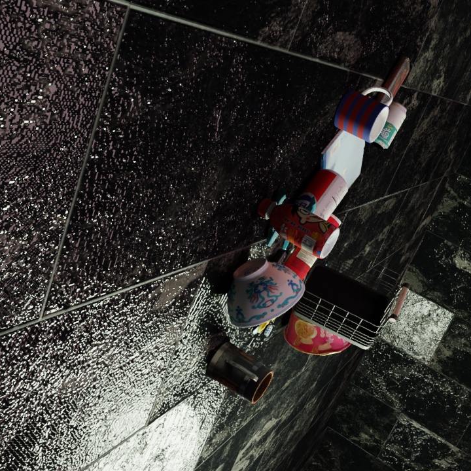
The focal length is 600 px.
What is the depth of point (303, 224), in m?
0.962
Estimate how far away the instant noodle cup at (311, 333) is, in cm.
150.3
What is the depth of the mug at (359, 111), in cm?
112.8
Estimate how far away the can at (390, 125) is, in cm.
135.2
